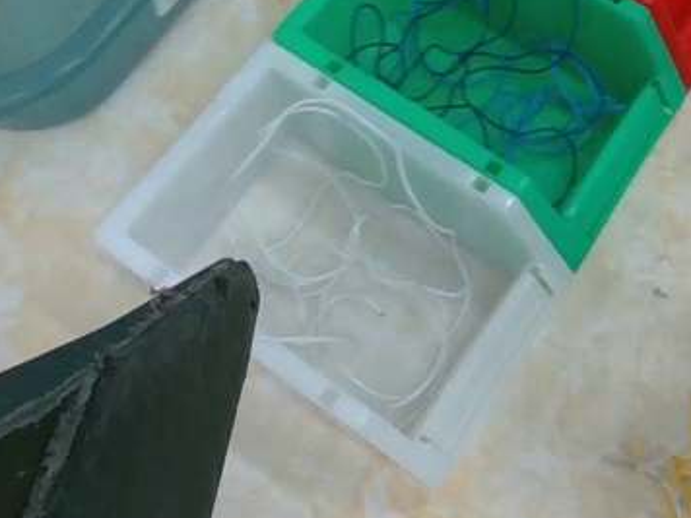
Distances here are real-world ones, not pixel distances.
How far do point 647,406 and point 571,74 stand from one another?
17.8 centimetres

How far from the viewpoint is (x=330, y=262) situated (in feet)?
1.452

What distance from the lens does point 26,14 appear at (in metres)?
0.505

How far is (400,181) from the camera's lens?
16.05 inches

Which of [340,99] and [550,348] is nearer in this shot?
[340,99]

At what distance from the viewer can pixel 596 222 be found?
40.2 cm

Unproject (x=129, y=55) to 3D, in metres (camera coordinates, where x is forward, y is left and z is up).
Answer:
(0.464, 0.114, 0.110)

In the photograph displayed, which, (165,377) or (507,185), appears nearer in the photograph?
(165,377)

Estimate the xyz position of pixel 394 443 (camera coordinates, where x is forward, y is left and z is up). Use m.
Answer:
(0.359, -0.022, -0.076)

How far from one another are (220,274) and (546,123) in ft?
1.118

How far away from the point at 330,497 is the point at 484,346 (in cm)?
10.3

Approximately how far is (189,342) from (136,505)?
24mm

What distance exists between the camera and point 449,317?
42.8 centimetres

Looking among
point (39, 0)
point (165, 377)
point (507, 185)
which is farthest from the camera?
point (39, 0)

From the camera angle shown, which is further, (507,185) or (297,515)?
(297,515)

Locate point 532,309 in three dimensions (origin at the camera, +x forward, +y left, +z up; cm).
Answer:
(39.3, -8.9, -2.4)

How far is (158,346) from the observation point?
0.374 feet

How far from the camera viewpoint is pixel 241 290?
0.147 metres

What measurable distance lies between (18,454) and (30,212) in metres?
0.409

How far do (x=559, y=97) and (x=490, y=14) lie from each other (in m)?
0.060

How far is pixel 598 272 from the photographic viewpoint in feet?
1.414

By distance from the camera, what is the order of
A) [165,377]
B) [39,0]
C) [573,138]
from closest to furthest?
[165,377], [573,138], [39,0]

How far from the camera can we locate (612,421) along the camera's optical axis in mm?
409
